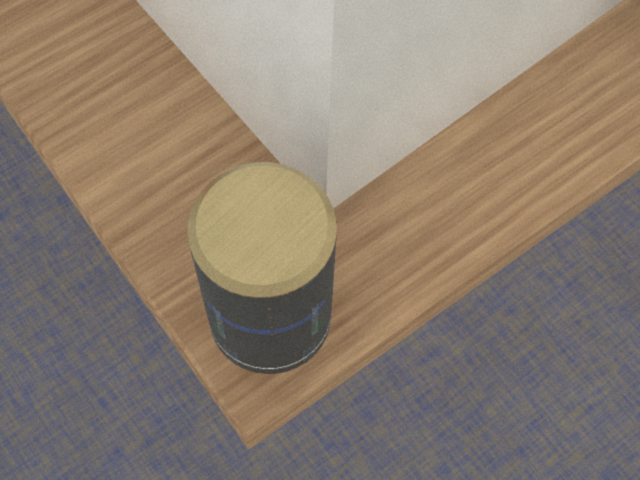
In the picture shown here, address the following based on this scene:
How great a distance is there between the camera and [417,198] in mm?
602

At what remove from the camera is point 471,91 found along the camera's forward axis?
603 mm

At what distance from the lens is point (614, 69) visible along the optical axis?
640mm

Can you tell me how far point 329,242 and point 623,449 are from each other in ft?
2.815

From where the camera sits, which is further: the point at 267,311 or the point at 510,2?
the point at 510,2

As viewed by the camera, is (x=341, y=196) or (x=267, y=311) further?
(x=341, y=196)

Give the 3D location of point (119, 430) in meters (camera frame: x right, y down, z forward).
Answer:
(-0.232, 0.220, 1.208)

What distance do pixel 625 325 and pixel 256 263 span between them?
2.994 feet

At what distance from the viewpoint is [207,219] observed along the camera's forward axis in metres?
0.460

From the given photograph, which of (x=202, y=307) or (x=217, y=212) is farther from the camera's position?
(x=202, y=307)

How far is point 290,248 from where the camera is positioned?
17.91 inches

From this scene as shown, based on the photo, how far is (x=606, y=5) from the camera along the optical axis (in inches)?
25.47

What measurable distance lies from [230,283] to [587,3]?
30.6 cm

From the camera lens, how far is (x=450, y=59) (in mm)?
545

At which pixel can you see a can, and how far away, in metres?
[265, 264], 0.452 metres

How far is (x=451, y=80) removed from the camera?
569mm

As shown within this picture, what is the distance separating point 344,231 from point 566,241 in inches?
30.63

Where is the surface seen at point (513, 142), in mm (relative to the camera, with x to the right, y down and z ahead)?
(114, -58, 618)
